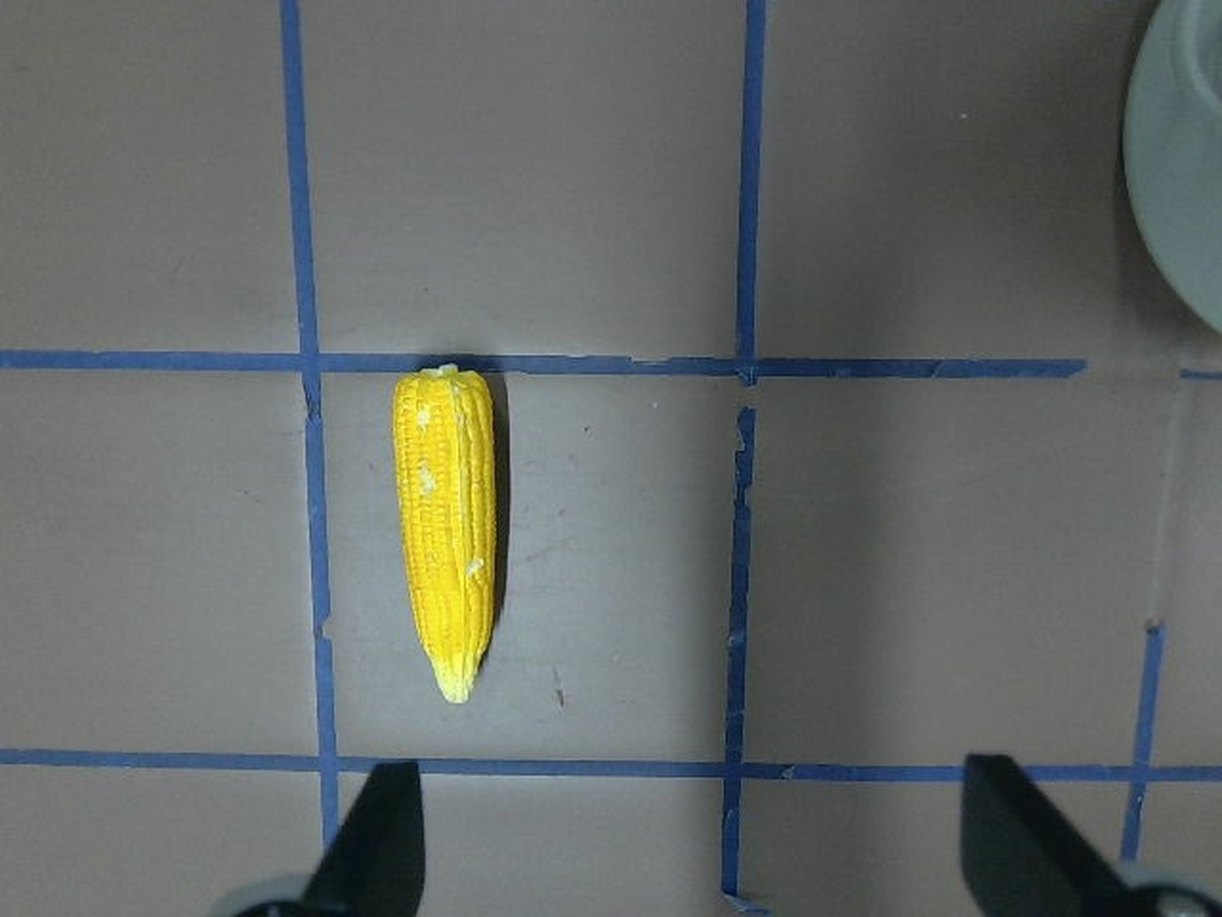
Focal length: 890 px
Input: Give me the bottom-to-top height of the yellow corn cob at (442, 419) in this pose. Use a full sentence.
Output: The yellow corn cob at (442, 419) rises 4.1cm from the table.
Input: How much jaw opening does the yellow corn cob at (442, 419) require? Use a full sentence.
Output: The real-world width of the yellow corn cob at (442, 419) is close to 4.0cm.
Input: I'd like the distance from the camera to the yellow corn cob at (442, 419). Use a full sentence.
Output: The image puts the yellow corn cob at (442, 419) at a depth of 38.7cm.
